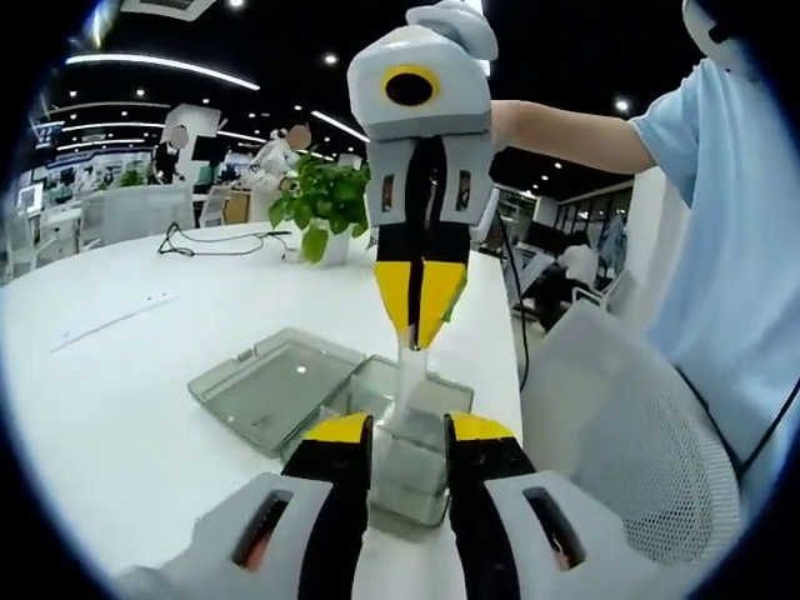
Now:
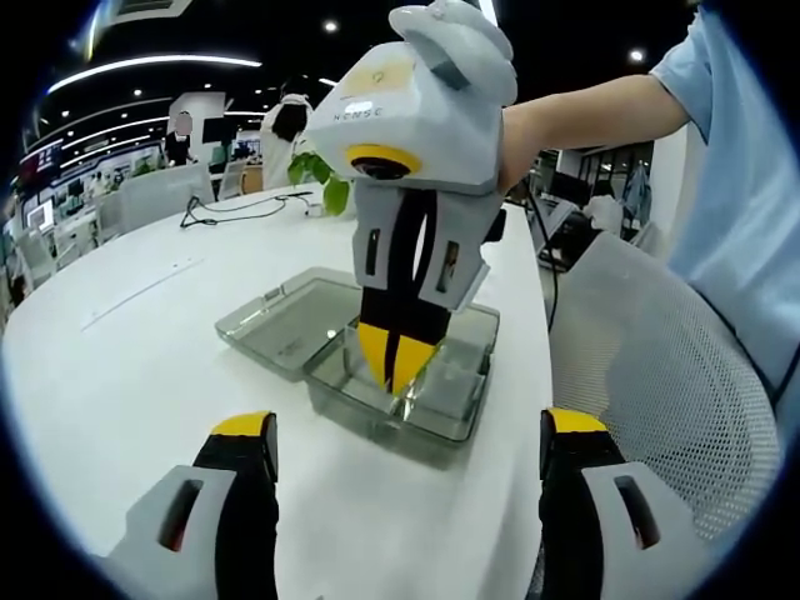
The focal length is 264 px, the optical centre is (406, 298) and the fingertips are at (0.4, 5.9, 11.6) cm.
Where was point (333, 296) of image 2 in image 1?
[307, 363]
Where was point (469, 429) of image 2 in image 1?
[442, 511]
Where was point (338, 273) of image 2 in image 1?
[312, 336]
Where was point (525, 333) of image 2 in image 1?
[496, 401]
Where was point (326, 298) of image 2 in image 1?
[301, 365]
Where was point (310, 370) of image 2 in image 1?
[285, 452]
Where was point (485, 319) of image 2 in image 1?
[455, 395]
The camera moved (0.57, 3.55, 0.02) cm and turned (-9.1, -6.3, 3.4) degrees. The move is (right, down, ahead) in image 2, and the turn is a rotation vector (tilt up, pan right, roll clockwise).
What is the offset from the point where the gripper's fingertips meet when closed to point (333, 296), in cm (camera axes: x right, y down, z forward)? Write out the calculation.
Same point in image 1: (307, 363)
Lens distortion: too large to triangulate
Estimated depth ≈ 28.5 cm
Right of the camera ≈ -8.2 cm
Down from the camera ≈ -0.2 cm
Offset = (right, down, depth) - fingertips = (-8.2, -0.2, 28.5) - (0.4, 5.9, 11.6) = (-8.6, -6.1, 16.9) cm
If I closed now, would that point be between the fingertips? no
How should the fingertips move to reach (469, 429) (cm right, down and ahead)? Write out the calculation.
Same point in image 1: (442, 511)
Lens distortion: too large to triangulate
Estimated depth ≈ 13.5 cm
Right of the camera ≈ 3.6 cm
Down from the camera ≈ 7.5 cm
Offset = (right, down, depth) - fingertips = (3.6, 7.5, 13.5) - (0.4, 5.9, 11.6) = (3.2, 1.6, 1.9) cm
If I closed now, would that point be between the fingertips? no
